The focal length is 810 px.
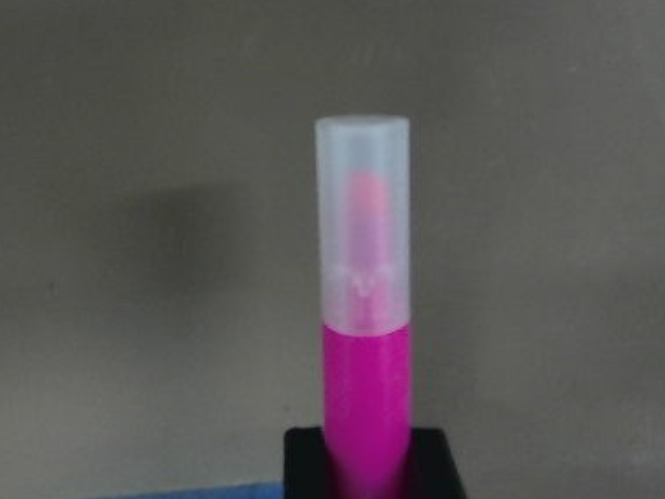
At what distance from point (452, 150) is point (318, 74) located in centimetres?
3.4

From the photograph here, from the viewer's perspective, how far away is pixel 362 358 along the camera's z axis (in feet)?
0.465

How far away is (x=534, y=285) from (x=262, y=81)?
76mm

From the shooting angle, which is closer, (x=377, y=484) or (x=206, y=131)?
(x=377, y=484)

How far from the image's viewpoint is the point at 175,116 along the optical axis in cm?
17.7

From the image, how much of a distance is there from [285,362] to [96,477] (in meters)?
0.055

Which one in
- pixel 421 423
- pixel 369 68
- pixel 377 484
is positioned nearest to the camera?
pixel 377 484

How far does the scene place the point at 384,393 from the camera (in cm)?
14.3

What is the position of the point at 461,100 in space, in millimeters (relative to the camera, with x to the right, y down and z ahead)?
(28, -33, 175)

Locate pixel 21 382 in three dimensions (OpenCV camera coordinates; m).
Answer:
(-0.074, 0.032, 0.193)

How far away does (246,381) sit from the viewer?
192 millimetres

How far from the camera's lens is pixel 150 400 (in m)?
0.194

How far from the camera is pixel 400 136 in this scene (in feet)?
0.457

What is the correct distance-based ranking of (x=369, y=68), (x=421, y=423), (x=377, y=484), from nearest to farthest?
(x=377, y=484)
(x=369, y=68)
(x=421, y=423)

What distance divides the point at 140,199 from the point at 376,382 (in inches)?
2.87

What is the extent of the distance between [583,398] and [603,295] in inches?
0.98

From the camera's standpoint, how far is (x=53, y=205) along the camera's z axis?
0.182 m

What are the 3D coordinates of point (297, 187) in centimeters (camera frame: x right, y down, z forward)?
(-0.8, -1.4, 18.1)

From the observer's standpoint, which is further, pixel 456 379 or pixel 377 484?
pixel 456 379

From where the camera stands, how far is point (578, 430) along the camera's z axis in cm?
19.5

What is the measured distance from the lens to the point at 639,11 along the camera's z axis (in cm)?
17.1

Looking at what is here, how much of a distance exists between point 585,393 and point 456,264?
0.141ft
